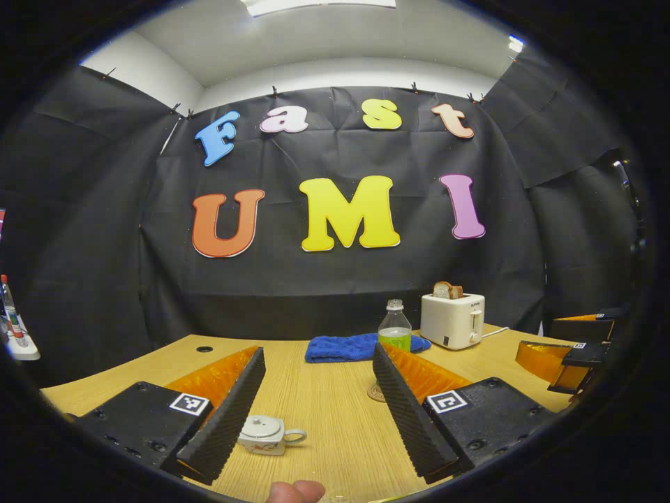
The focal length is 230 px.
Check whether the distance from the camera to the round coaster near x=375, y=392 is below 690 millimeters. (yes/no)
Yes
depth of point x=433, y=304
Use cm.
About 55.8 centimeters
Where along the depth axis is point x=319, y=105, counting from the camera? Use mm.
About 850 millimeters
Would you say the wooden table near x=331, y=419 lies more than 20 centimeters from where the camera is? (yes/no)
Yes
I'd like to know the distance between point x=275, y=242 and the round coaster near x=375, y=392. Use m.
About 0.591 meters
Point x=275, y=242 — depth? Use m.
About 0.730 meters
